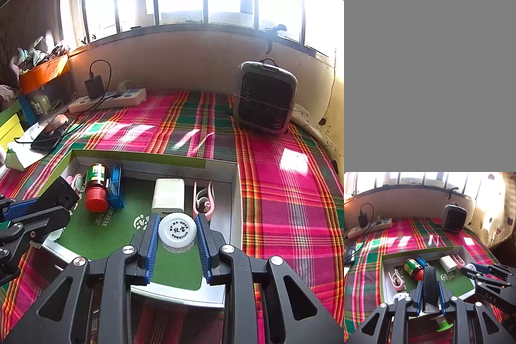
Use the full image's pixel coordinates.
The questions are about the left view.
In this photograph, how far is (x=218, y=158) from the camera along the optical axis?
23.3cm

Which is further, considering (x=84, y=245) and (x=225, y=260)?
(x=84, y=245)

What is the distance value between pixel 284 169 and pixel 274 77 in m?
0.155

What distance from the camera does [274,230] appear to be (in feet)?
0.483

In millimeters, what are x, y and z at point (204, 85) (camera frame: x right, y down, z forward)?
(93, -255, 423)

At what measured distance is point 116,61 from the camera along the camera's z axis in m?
0.426

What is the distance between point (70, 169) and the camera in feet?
0.720

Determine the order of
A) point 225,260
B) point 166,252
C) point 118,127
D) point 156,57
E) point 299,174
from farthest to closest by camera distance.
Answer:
point 156,57
point 118,127
point 299,174
point 166,252
point 225,260

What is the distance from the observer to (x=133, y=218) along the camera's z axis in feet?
0.564

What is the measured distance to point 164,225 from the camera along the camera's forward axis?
4.24 inches

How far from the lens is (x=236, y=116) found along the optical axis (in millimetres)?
288

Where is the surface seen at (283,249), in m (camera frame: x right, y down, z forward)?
(0.119, 0.082, 0.130)

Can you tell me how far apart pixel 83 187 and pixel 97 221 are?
0.215 feet

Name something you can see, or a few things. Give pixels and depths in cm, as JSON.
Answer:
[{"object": "white round cap", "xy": [177, 231], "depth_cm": 10.4}]

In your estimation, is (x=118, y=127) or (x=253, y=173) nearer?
(x=253, y=173)

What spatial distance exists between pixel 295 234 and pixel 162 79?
500 millimetres

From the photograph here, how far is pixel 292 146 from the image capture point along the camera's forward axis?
24.9 cm

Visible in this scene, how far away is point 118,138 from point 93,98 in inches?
9.88
